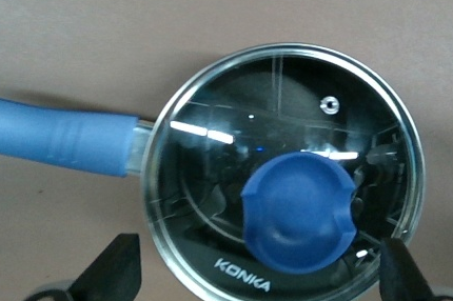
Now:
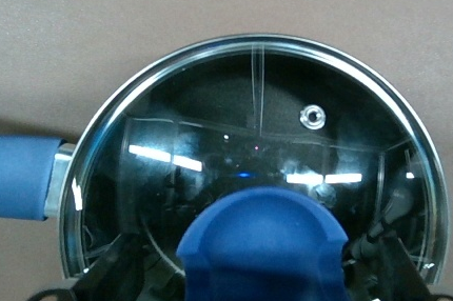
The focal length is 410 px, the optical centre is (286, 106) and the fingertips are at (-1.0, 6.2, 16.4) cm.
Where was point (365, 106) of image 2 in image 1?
[365, 99]
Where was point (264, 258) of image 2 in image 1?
[298, 199]
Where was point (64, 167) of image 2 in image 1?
[143, 138]
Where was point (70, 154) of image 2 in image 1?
[147, 128]
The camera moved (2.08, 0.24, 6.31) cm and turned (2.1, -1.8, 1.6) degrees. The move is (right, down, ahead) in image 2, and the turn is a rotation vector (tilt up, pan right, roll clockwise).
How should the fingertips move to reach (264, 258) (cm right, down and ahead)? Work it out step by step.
Same point in image 1: (298, 199)
Lens distortion: small
Corrected for the turn = (298, 199) rotated by (-2.1, 1.8, -1.6) degrees = (314, 215)
Parallax in x = 314 - 264 = 50 px
Pixels from centre = 314 - 286 = 28 px
Depth = (focal length × move right - pixels from centre × move ahead) / parallax = (410 × 2.08 - 28 × 6.31) / 50 = (852.8 - 176.68) / 50 = 676.12 / 50 = 13.5 cm
Right of the camera = (x - centre x) × depth / focal length = (264 - 286) × 13.5 / 410 = -0.7 cm
Down from the camera = (y - centre y) × depth / focal length = (258 - 106) × 13.5 / 410 = 5.0 cm
Offset = (right, down, depth) - fingertips = (-0.7, 5.0, 13.5) - (-1.0, 6.2, 16.4) = (0.3, -1.2, -2.9) cm
Would the fingertips close on that exact spot? maybe
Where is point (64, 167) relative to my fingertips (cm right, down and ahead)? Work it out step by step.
Same point in image 1: (143, 138)
Lens distortion: small
Corrected for the turn = (143, 138) rotated by (-2.1, 1.8, -1.6) degrees = (158, 157)
Parallax in x = 158 - 64 = 94 px
Pixels from centre = 158 - 286 = -128 px
Depth = (focal length × move right - pixels from centre × move ahead) / parallax = (410 × 2.08 - (-128) × 6.31) / 94 = (852.8 - (-807.68)) / 94 = 1660.48 / 94 = 17.7 cm
Right of the camera = (x - centre x) × depth / focal length = (64 - 286) × 17.7 / 410 = -9.6 cm
Down from the camera = (y - centre y) × depth / focal length = (167 - 106) × 17.7 / 410 = 2.6 cm
Offset = (right, down, depth) - fingertips = (-9.6, 2.6, 17.7) - (-1.0, 6.2, 16.4) = (-8.6, -3.6, 1.3) cm
Would the fingertips close on that exact spot? no
